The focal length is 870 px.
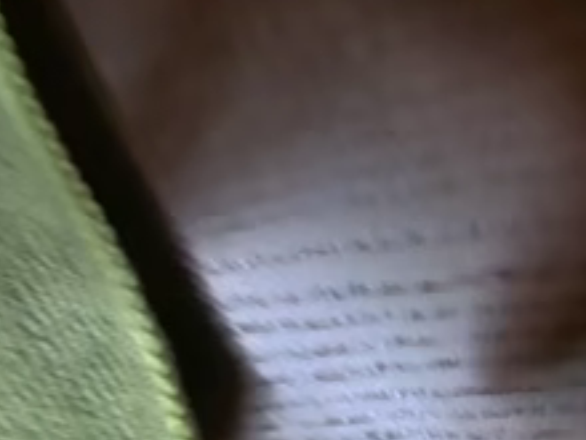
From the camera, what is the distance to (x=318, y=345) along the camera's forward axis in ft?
0.368

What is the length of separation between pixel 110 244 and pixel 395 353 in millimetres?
39

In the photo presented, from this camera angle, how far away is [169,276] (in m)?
0.112

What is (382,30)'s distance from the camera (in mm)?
94

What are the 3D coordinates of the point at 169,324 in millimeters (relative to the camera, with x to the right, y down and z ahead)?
(-17, 14, 115)

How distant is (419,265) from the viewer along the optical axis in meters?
0.105

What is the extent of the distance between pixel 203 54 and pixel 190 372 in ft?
0.144

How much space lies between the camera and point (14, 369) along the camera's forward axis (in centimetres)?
12.2

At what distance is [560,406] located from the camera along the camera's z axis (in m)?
0.109

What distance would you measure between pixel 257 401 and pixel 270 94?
4.3 centimetres

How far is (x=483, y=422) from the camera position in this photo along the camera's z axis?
0.367ft

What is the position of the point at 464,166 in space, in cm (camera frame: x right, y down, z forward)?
(1.8, -0.6, 9.9)

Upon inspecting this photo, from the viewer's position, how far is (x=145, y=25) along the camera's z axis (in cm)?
9.9

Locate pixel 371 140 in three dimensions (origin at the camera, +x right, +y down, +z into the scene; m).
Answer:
(0.008, -0.009, 0.100)

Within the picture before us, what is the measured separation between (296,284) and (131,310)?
0.023 meters

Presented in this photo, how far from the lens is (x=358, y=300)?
0.108 metres

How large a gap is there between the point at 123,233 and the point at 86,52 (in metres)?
0.024

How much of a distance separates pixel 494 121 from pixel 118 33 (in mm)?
43
